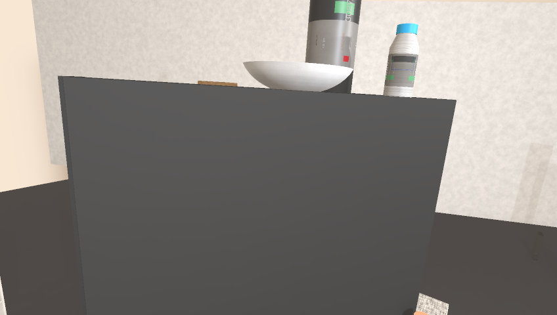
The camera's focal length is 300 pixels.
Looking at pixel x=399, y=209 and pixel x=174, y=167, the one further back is pixel x=399, y=209.
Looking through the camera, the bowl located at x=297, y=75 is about 0.37 meters away.
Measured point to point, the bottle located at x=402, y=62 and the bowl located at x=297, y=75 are 0.18 meters apart.
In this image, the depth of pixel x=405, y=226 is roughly 0.49 meters.
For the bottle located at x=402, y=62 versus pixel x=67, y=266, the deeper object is pixel x=67, y=266.
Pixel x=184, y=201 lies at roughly 0.29 meters from the camera.
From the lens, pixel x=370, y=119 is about 0.39 meters away.
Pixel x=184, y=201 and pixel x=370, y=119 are 0.25 meters apart.
